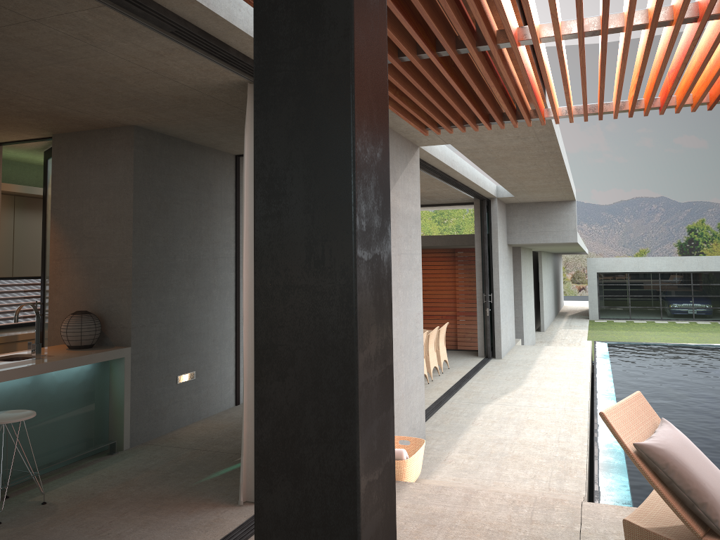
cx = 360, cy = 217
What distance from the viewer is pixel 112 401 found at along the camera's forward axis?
18.3ft

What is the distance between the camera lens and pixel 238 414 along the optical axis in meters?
6.81

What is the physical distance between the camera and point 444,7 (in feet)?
9.11

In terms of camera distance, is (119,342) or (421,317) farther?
(421,317)

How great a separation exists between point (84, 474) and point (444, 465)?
3.19m

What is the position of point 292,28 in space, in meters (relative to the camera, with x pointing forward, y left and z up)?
(0.70, 0.08, 0.21)

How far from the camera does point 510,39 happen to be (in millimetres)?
3180

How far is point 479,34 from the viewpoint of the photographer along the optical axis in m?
3.40

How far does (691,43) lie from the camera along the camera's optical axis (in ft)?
10.8

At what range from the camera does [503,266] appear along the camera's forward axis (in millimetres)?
13319

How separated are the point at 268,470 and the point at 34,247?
25.4 feet

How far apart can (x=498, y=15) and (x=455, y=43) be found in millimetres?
263

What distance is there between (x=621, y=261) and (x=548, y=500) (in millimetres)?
25574

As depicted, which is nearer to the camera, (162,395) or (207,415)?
(162,395)

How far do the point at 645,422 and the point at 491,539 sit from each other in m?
1.14

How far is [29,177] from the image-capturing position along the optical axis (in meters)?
7.86

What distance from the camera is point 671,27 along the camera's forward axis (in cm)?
314

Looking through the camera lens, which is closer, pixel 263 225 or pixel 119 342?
pixel 263 225

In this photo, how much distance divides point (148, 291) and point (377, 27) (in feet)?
18.5

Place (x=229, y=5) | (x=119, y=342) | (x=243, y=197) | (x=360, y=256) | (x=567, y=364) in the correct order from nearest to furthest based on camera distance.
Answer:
(x=360, y=256) < (x=229, y=5) < (x=243, y=197) < (x=119, y=342) < (x=567, y=364)

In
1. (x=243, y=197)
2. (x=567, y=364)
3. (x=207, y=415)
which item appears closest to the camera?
(x=243, y=197)

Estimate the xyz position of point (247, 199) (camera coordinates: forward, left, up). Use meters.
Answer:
(4.43, 0.80, 0.13)

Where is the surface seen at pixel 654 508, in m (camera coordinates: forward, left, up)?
(3.45, -1.64, -1.61)
